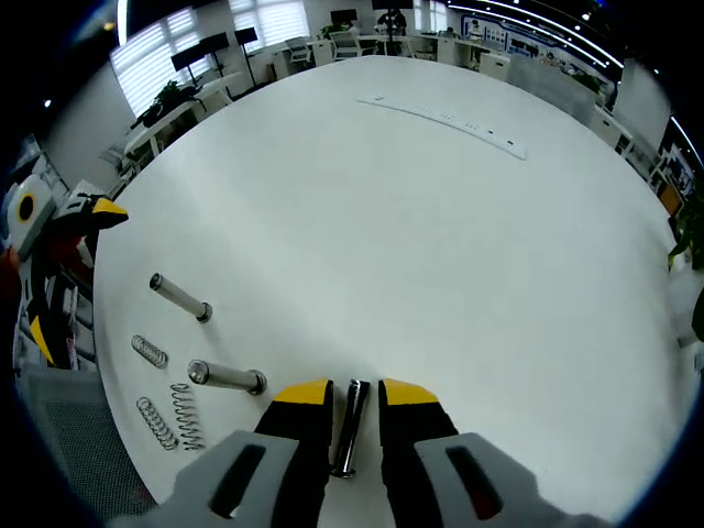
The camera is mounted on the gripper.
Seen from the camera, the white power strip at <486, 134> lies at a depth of 25.3 cm.
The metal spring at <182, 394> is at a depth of 12.7 cm.
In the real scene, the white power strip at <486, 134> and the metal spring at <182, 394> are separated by 46.0 cm, point to point.
